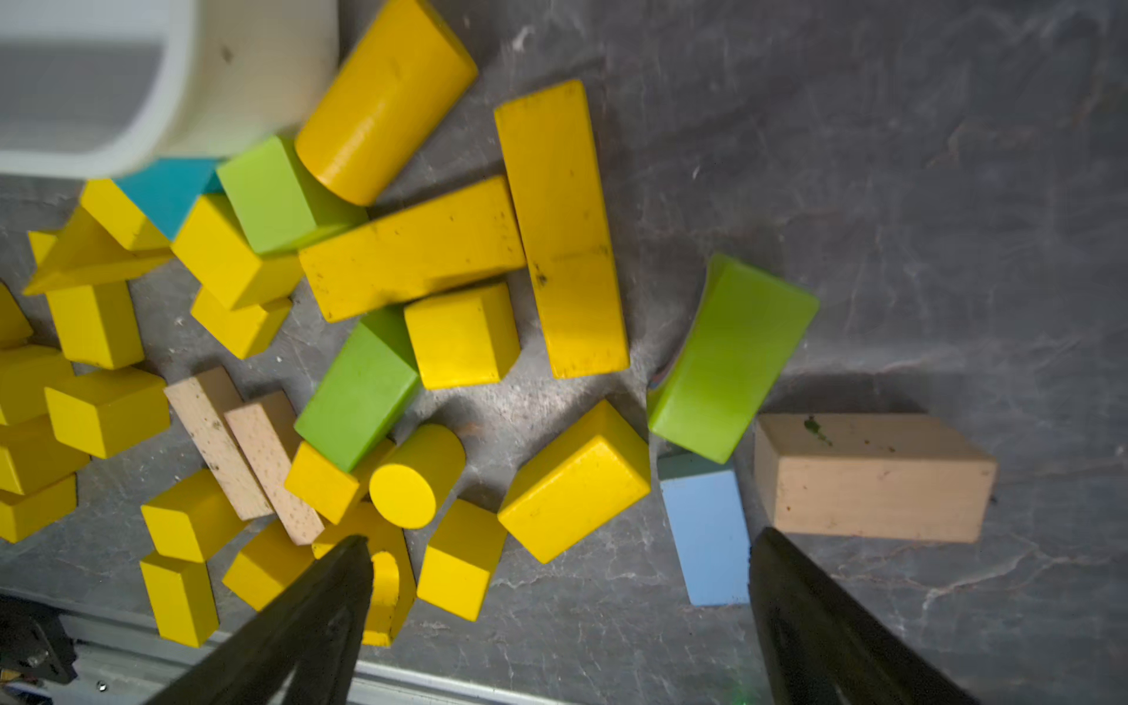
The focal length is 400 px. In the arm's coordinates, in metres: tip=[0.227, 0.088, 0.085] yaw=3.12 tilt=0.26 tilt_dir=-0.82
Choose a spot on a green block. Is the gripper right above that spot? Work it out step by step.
Green block: pixel (732, 361)
Spot straight below the gripper: (582, 449)
Offset right in the image ~ 0.047 m
Offset up in the image ~ 0.036 m
Image right, in the arm's axes = (cos(yaw), sin(yaw)) = (cos(3.12), sin(3.12)) = (-1.000, 0.022)
Image up, in the arm's axes = (-sin(yaw), cos(yaw)) = (-0.022, -1.000)
Move = offset right * image right + offset up * image up = 0.047 * (-1.000, 0.022) + 0.036 * (-0.022, -1.000) = (-0.048, -0.035) m
Goal = tip + move = (0.227, 0.088) + (-0.048, -0.035) = (0.179, 0.053) m
Distance to move = sqrt((-0.048)**2 + (-0.035)**2) = 0.059 m
Lined up (within 0.02 m)? 0.059 >= 0.02, so no
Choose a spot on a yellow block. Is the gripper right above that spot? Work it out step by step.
Yellow block: pixel (573, 482)
Spot straight below the gripper: (582, 449)
Offset right in the image ~ -0.003 m
Offset up in the image ~ -0.013 m
Image right, in the arm's axes = (cos(yaw), sin(yaw)) = (cos(3.12), sin(3.12)) = (-1.000, 0.022)
Image up, in the arm's axes = (-sin(yaw), cos(yaw)) = (-0.022, -1.000)
Move = offset right * image right + offset up * image up = -0.003 * (-1.000, 0.022) + (-0.013) * (-0.022, -1.000) = (0.003, 0.013) m
Goal = tip + move = (0.227, 0.088) + (0.003, 0.013) = (0.230, 0.101) m
Distance to move = sqrt(0.003**2 + 0.013**2) = 0.013 m
Lined up (within 0.02 m)? 0.013 < 0.02, so yes
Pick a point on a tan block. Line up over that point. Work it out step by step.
Tan block: pixel (873, 476)
Spot straight below the gripper: (582, 449)
Offset right in the image ~ 0.094 m
Offset up in the image ~ 0.003 m
Image right, in the arm's axes = (cos(yaw), sin(yaw)) = (cos(3.12), sin(3.12)) = (-1.000, 0.022)
Image up, in the arm's axes = (-sin(yaw), cos(yaw)) = (-0.022, -1.000)
Move = offset right * image right + offset up * image up = 0.094 * (-1.000, 0.022) + 0.003 * (-0.022, -1.000) = (-0.094, -0.001) m
Goal = tip + move = (0.227, 0.088) + (-0.094, -0.001) = (0.133, 0.087) m
Distance to move = sqrt((-0.094)**2 + (-0.001)**2) = 0.094 m
Already lined up (within 0.02 m)? 0.094 >= 0.02, so no
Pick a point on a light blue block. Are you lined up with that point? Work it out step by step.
Light blue block: pixel (707, 531)
Spot straight below the gripper: (582, 449)
Offset right in the image ~ 0.050 m
Offset up in the image ~ -0.037 m
Image right, in the arm's axes = (cos(yaw), sin(yaw)) = (cos(3.12), sin(3.12)) = (-1.000, 0.022)
Image up, in the arm's axes = (-sin(yaw), cos(yaw)) = (-0.022, -1.000)
Move = offset right * image right + offset up * image up = 0.050 * (-1.000, 0.022) + (-0.037) * (-0.022, -1.000) = (-0.049, 0.038) m
Goal = tip + move = (0.227, 0.088) + (-0.049, 0.038) = (0.178, 0.126) m
Distance to move = sqrt((-0.049)**2 + 0.038**2) = 0.062 m
Lined up (within 0.02 m)? 0.062 >= 0.02, so no
